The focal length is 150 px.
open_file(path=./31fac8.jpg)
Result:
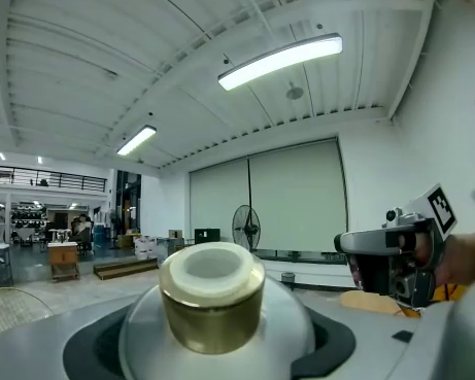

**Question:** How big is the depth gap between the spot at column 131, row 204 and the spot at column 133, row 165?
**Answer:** roughly 220 cm

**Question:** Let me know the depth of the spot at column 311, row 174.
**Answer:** roughly 281 cm

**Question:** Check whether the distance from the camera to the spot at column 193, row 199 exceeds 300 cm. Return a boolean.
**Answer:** true

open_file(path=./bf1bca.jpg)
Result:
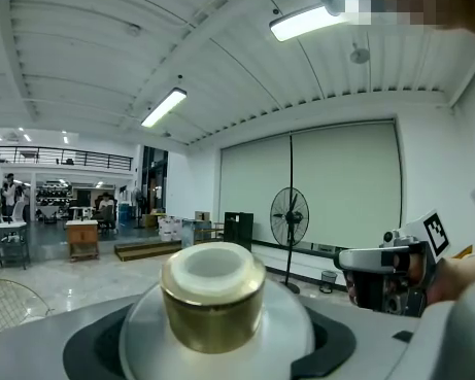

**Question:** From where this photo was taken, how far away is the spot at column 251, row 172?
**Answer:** roughly 338 cm

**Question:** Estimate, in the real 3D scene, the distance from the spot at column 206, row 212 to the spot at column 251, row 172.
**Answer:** roughly 143 cm

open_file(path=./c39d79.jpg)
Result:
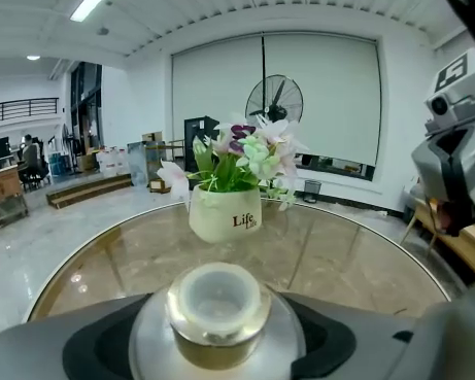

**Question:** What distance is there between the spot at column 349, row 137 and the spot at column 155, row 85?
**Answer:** roughly 347 cm

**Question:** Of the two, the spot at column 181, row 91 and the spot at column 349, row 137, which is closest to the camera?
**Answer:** the spot at column 349, row 137

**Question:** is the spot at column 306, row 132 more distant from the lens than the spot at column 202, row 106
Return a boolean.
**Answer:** false

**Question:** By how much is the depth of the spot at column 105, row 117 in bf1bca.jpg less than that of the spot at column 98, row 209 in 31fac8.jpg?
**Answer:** 366 cm

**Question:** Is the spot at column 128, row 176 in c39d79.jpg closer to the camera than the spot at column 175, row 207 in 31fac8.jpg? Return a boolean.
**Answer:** true

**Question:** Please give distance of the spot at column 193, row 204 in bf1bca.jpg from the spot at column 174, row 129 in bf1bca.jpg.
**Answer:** roughly 200 cm

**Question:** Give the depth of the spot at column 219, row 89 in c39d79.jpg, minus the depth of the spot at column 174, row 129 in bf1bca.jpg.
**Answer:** -92 cm

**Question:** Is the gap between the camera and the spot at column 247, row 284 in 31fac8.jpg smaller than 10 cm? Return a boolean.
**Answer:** true

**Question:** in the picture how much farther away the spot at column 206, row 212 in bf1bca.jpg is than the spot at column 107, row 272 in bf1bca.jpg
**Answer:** roughly 194 cm

